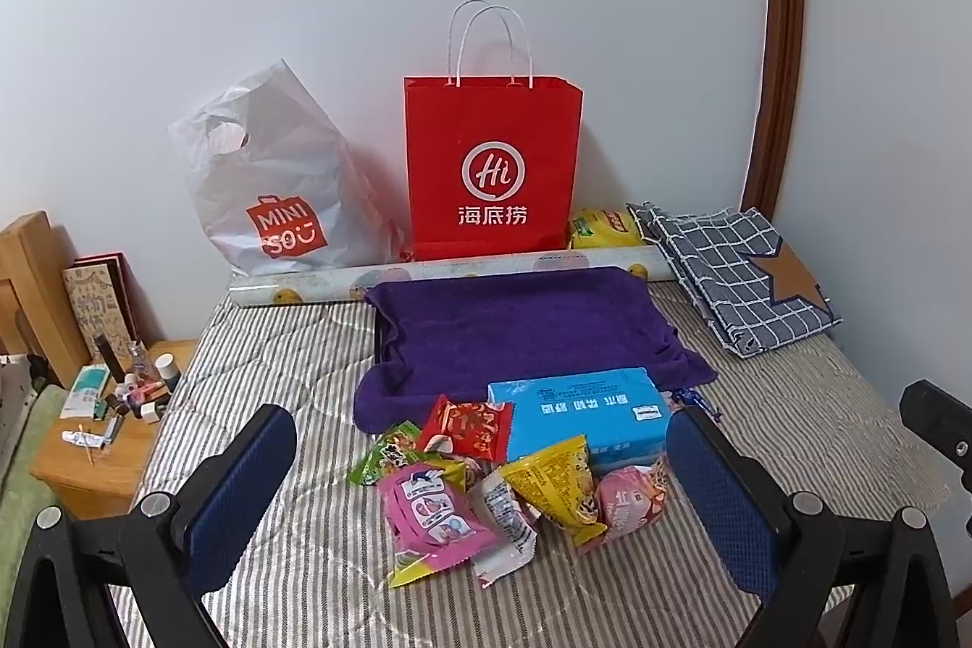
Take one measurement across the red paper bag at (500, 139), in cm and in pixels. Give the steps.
Real size: about 22.6 cm
Endpoints: (407, 144), (578, 136)
Size in pixels = sqrt((578 - 407)^2 + (144 - 136)^2) = 171 px
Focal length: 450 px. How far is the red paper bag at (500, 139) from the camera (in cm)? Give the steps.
Distance from the camera = focal length * real size / size in pixels = 450 * 22.6 / 171 = 59.5 cm
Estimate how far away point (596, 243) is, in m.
0.667
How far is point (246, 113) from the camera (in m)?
0.405
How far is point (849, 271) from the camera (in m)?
0.581
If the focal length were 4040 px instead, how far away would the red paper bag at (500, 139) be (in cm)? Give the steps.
Distance from the camera = focal length * real size / size in pixels = 4040 * 22.6 / 171 = 533.9 cm
